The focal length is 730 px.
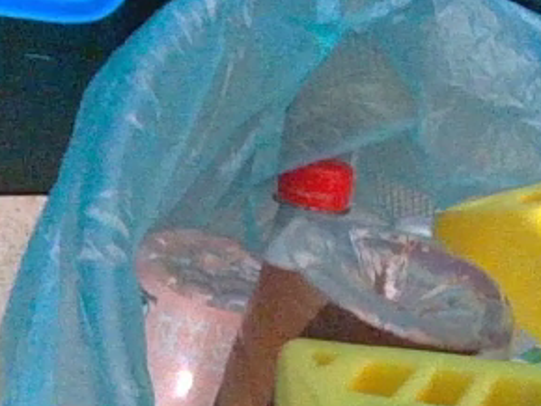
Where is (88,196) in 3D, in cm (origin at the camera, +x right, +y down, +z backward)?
(-3.4, -0.1, -14.3)

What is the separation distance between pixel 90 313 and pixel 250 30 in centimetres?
11.3

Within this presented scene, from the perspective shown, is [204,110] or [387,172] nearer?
[204,110]

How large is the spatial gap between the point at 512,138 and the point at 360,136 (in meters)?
0.059

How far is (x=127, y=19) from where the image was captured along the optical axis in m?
0.375

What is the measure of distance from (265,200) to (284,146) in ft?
0.084

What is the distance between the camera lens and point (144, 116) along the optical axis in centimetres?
16.7

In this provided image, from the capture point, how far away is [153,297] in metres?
0.240

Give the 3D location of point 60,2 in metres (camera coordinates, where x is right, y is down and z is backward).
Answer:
(-0.096, -0.092, -0.356)

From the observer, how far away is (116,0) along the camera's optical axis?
0.364m

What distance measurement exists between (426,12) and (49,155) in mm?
267

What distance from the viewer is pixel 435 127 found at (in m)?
0.285

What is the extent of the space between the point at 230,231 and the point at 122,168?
13.8 cm

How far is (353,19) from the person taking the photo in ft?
0.810

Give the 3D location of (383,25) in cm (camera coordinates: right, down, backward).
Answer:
(4.0, -6.1, -25.5)

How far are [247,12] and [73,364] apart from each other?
12.0 centimetres

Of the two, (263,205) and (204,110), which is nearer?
(204,110)

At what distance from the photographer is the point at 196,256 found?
257mm

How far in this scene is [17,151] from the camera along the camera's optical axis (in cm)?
43.3

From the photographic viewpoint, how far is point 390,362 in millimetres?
122
